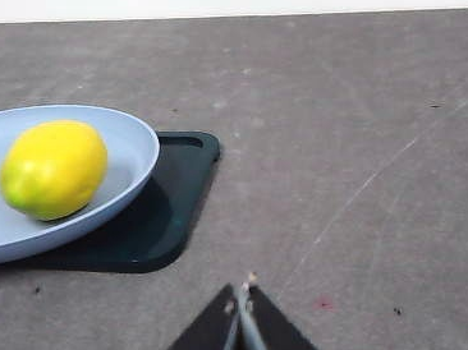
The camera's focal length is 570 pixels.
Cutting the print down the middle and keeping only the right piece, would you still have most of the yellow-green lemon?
no

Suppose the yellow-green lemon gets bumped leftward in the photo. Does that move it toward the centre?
no

